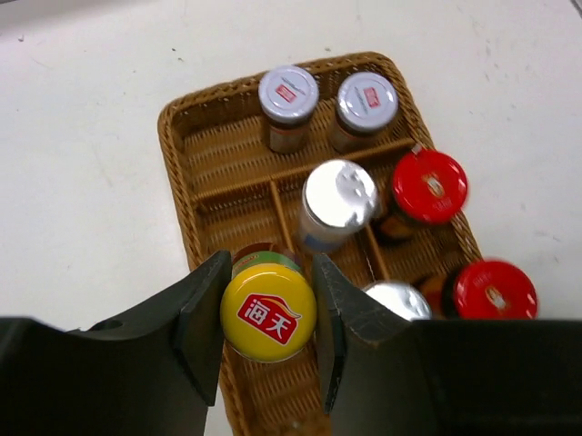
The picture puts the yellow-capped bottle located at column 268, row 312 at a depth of 11.7 cm.
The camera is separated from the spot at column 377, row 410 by 5.2 cm.
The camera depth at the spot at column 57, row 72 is 48.2 cm.
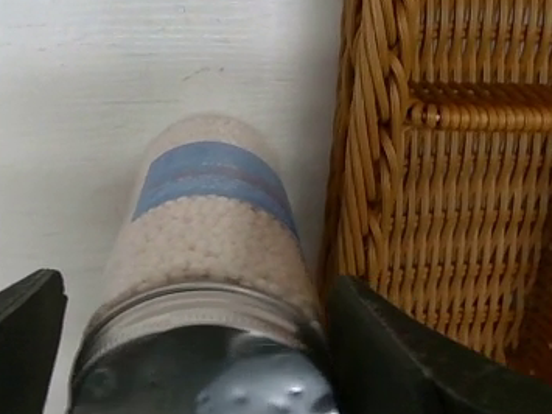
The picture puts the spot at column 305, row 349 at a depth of 11.5 cm.
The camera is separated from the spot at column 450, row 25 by 24.0 cm.
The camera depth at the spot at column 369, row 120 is 19.3 cm.
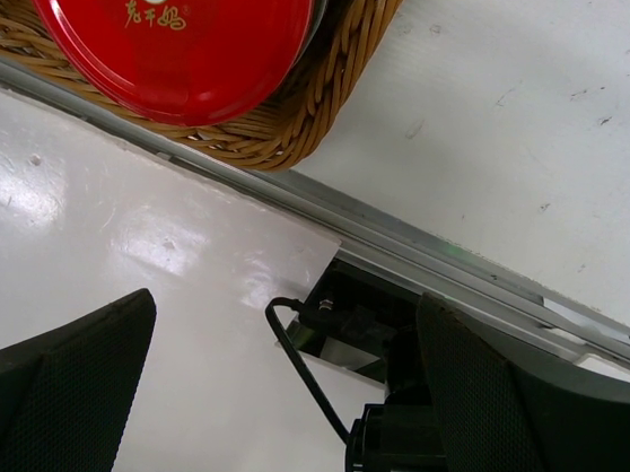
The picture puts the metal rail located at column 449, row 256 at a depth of 30.9 cm.
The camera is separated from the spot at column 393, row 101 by 24.4 cm.
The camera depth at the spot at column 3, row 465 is 7.4 cm.
